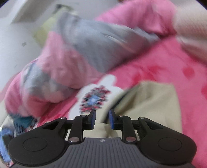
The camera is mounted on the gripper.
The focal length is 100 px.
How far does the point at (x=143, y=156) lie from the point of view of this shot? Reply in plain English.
The depth is 1.5 inches.
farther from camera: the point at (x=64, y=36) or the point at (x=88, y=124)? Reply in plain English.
I'd go with the point at (x=64, y=36).
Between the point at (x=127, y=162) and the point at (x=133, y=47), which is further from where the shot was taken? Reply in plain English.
The point at (x=133, y=47) lies farther out.
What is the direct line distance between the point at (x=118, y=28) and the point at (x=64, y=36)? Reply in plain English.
About 9.4 inches.
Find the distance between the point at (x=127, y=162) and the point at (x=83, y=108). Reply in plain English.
roughly 12.5 inches
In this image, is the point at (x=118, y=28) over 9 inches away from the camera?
Yes
